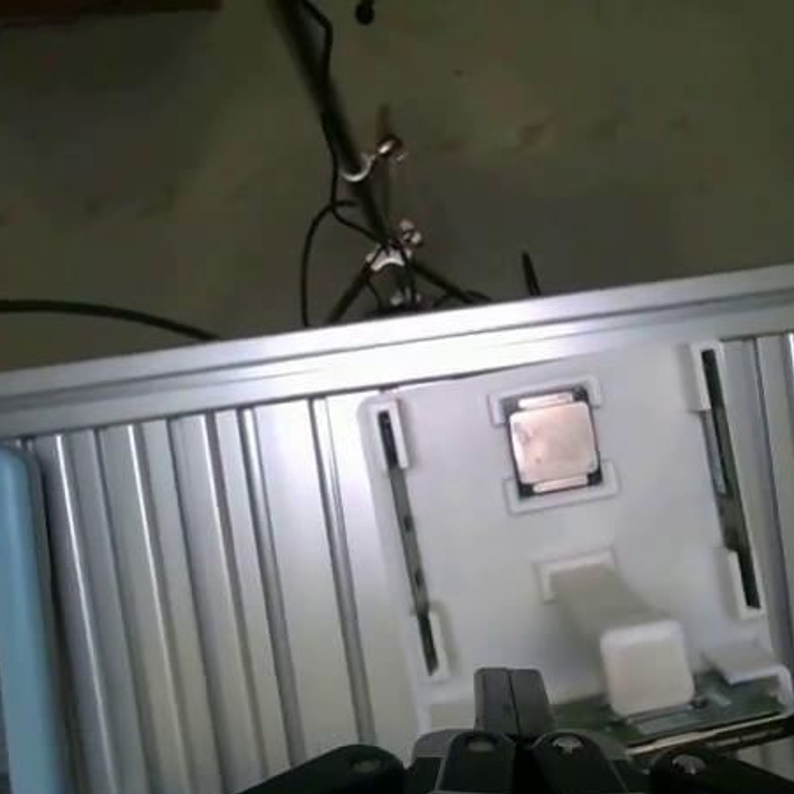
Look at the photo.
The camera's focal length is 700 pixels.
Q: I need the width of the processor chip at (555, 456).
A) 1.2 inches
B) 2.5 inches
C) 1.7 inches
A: C)
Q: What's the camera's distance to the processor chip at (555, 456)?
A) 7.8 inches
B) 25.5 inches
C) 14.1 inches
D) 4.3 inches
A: C)
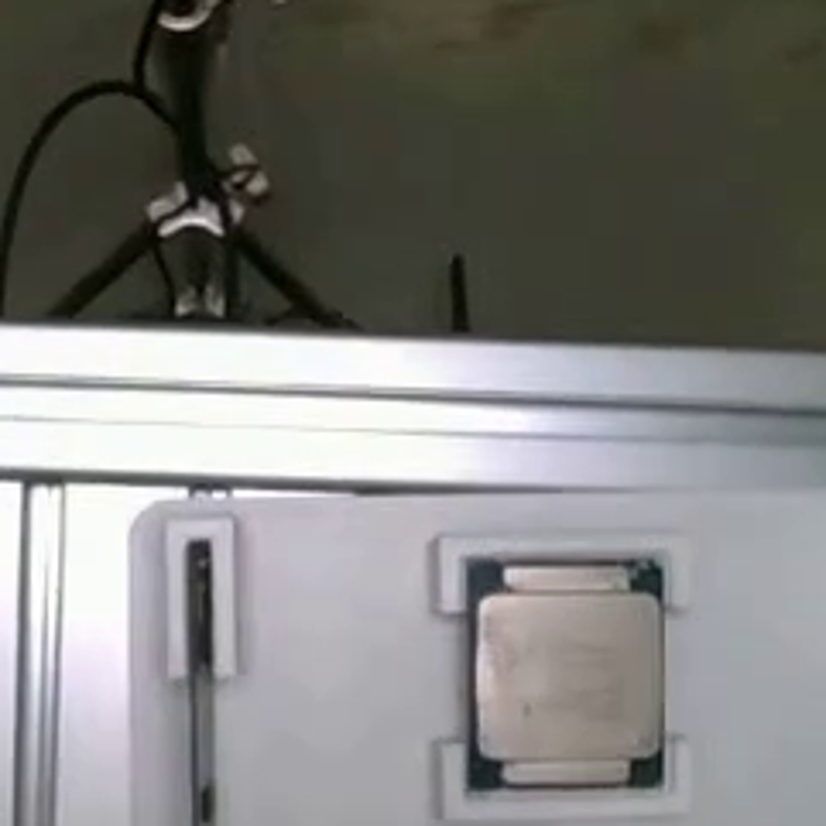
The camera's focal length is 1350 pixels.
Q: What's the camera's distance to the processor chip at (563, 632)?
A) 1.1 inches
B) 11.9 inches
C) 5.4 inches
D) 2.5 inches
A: B)
